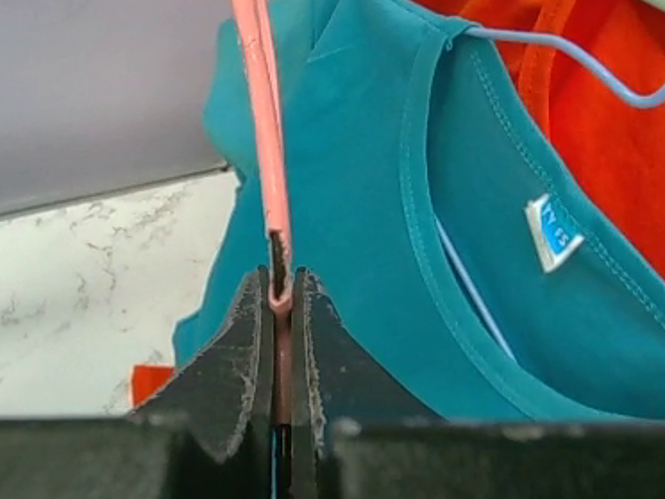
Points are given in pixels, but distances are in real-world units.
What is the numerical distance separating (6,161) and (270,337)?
26.42 inches

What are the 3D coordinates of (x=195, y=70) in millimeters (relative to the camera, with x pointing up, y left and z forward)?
(193, 148, 736)

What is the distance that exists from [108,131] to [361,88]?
0.46 meters

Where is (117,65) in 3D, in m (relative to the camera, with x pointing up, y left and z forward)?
(0.183, 0.214, 0.672)

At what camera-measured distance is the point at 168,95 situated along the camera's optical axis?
743 mm

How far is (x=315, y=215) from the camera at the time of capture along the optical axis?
1.331 feet

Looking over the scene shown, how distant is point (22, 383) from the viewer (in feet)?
1.88

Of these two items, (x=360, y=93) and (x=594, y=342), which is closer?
(x=594, y=342)

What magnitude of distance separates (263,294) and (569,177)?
16.9cm

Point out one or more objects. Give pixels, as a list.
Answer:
- pink wire [245,33]

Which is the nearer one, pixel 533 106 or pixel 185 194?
pixel 533 106

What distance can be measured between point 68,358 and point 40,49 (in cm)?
27.8

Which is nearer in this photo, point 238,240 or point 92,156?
point 238,240

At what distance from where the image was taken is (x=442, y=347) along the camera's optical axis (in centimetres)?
32.0

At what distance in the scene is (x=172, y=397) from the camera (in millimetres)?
85

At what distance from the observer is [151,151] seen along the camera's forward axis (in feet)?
2.60

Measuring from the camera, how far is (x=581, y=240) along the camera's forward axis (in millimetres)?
260

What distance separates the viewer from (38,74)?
2.060 ft
